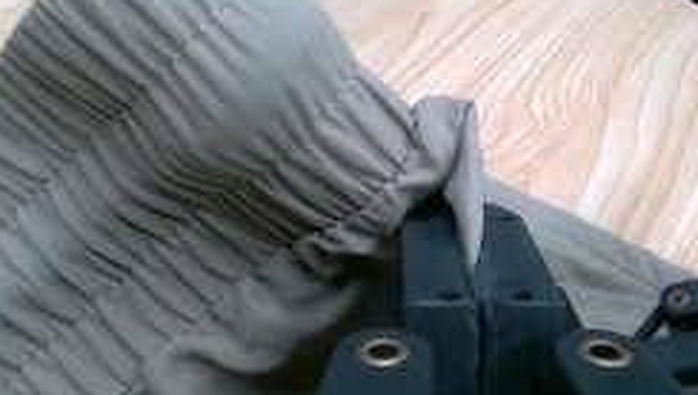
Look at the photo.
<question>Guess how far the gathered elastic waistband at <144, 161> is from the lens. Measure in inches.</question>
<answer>roughly 5 in</answer>
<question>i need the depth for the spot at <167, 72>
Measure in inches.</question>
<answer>roughly 4 in</answer>
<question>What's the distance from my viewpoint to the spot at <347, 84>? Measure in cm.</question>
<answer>roughly 12 cm</answer>
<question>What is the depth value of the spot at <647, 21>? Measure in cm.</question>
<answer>roughly 35 cm</answer>
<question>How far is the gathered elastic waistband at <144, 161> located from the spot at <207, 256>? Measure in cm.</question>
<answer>roughly 3 cm</answer>
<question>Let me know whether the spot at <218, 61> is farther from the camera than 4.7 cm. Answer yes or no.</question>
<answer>yes</answer>
